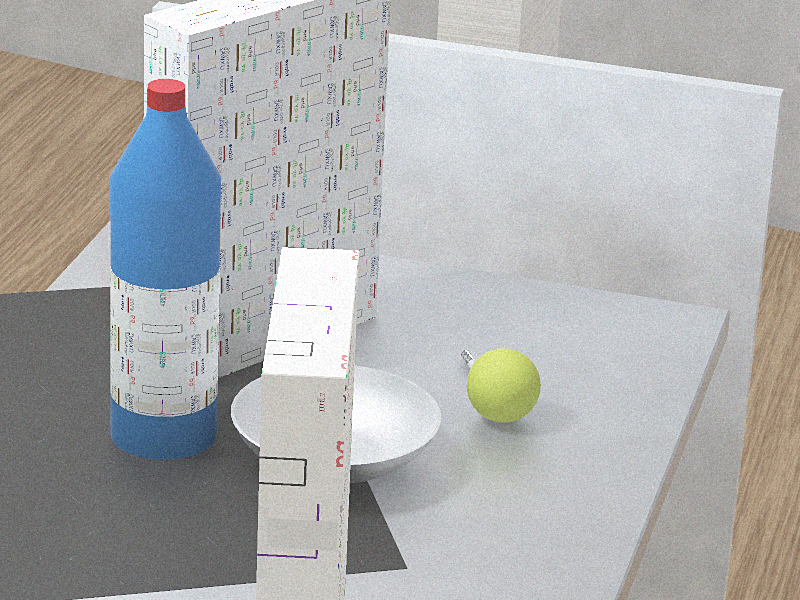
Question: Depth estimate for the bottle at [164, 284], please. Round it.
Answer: About 2.2 meters from the camera.

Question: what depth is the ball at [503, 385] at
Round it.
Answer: It's about 2.3 meters away.

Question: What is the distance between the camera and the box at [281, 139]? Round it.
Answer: Depth: 2.3 meters.

